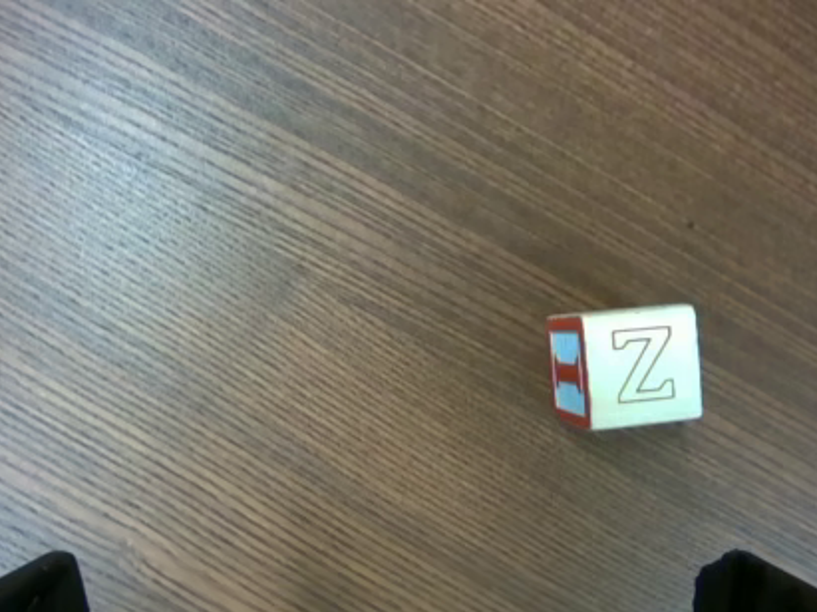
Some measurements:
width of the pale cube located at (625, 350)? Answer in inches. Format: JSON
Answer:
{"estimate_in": 1.5}
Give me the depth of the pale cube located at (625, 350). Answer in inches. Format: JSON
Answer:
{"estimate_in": 6.4}
